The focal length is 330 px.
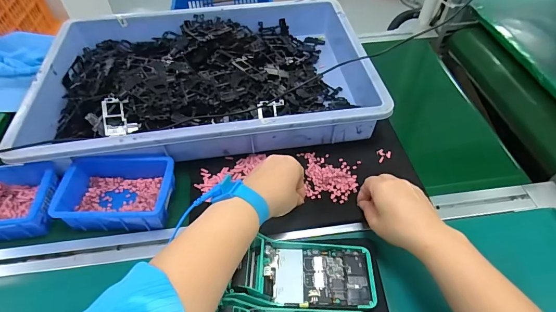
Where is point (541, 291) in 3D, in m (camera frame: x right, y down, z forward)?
(0.359, 0.185, 0.450)

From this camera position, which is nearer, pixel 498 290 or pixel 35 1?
pixel 498 290

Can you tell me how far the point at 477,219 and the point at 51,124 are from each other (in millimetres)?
681

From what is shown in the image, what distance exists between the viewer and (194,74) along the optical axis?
55.4 centimetres

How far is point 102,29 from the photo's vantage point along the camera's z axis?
0.692m

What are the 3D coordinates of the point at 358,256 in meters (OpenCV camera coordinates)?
(0.100, 0.124, 0.408)

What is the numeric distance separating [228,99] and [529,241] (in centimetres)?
48.3

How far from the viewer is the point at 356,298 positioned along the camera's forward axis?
37.6 centimetres

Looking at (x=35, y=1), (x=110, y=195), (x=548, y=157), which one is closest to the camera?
(x=110, y=195)

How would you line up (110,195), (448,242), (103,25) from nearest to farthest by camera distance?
(448,242)
(110,195)
(103,25)

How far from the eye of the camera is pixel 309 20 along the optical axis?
709 millimetres

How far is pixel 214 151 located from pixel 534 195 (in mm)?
483

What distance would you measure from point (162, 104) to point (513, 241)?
55.6cm

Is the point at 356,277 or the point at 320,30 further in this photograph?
the point at 320,30

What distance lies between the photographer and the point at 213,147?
1.674 feet

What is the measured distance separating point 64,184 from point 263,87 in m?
0.321

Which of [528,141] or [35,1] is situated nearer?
[528,141]

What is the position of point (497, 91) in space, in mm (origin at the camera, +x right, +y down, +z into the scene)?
(426, -125, 640)

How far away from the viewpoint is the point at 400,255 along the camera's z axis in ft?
1.399

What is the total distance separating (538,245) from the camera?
46.4 centimetres

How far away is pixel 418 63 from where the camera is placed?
82.3cm

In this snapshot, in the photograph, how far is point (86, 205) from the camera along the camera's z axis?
47.3cm

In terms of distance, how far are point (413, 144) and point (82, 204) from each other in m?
0.857
